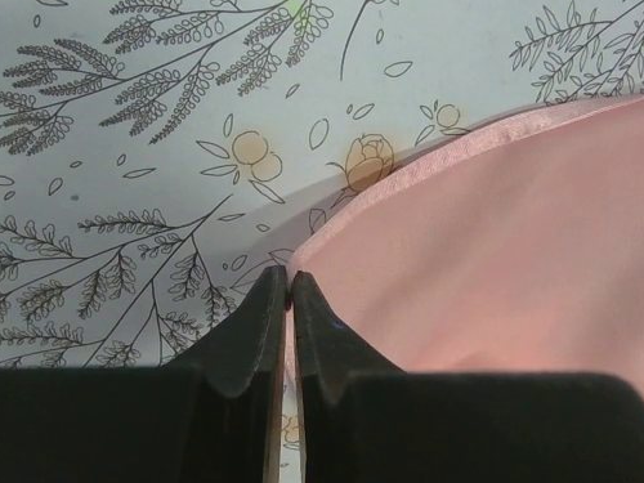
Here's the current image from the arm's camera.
Find which of the spot at pixel (x=617, y=357) and the spot at pixel (x=107, y=271) lies farther from the camera.
The spot at pixel (x=617, y=357).
How far back from the lens is the spot at pixel (x=129, y=349)? (in millimetres)
167mm.
Work out how far the spot at pixel (x=198, y=316) is from the camera's viewpoint. (in millimetres)
168mm.
What is the true 3D distance from the spot at pixel (x=129, y=349) to the spot at pixel (x=63, y=238)? (in millimetres)
44mm.
Could you work out the distance between the spot at pixel (x=437, y=77) and the spot at pixel (x=107, y=271)? (in millimetres)
119mm.
